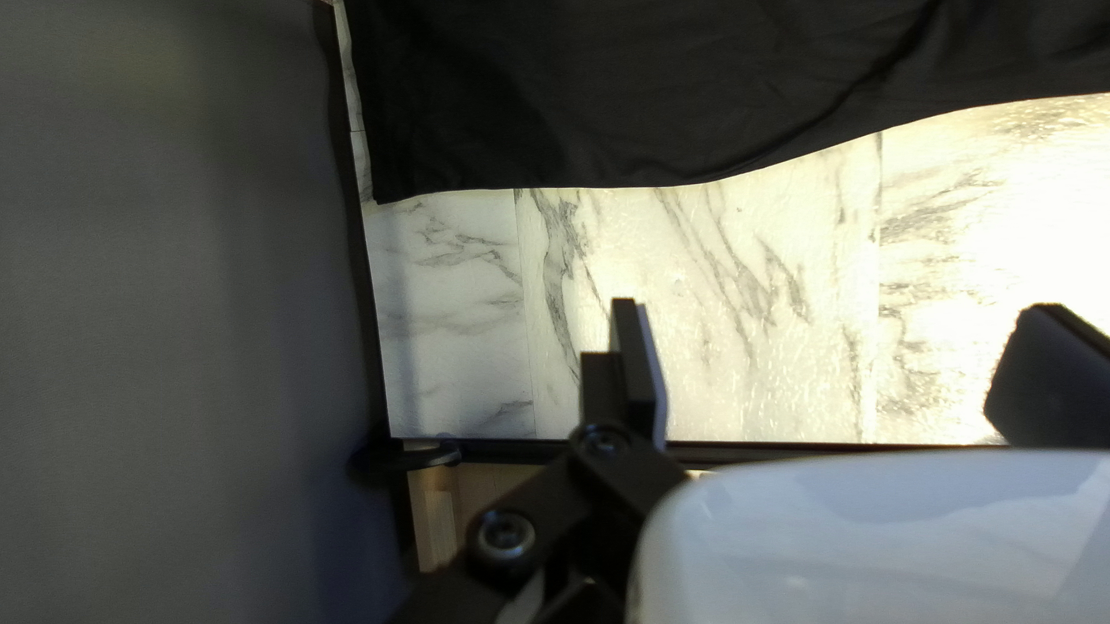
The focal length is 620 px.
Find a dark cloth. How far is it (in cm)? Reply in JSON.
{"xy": [545, 92], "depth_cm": 54.3}
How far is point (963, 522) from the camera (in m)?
0.07
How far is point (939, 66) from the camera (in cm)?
46.7
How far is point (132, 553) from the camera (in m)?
0.41
